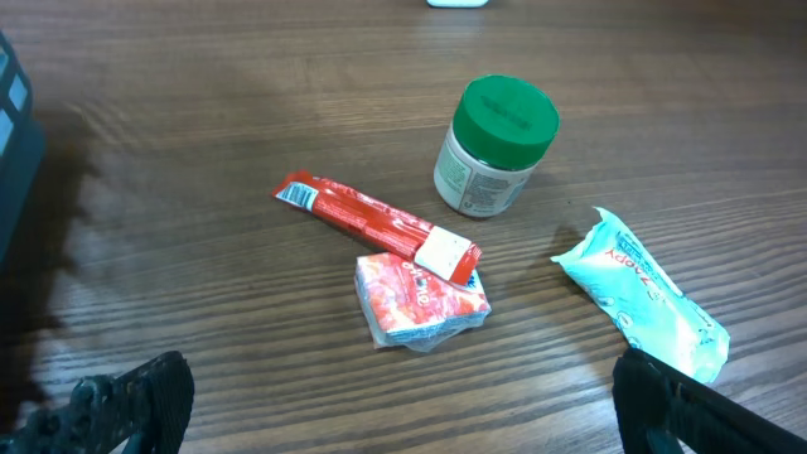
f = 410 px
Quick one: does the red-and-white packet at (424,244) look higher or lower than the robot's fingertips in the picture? In the picture, the red-and-white packet at (424,244) appears higher than the robot's fingertips.
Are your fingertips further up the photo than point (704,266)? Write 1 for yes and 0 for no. 0.
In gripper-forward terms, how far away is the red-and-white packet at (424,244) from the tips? 0.151m more.
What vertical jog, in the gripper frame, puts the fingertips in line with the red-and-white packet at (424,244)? Move 0.047m down.
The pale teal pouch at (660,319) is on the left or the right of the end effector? The pale teal pouch at (660,319)? right.
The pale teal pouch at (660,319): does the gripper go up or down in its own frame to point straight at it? It's down in the gripper's frame.
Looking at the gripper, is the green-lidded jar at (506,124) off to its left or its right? It's right for the green-lidded jar at (506,124).
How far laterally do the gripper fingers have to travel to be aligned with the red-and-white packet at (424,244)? It's 0.012m right.
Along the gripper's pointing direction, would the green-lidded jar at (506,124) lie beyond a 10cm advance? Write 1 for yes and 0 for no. 1
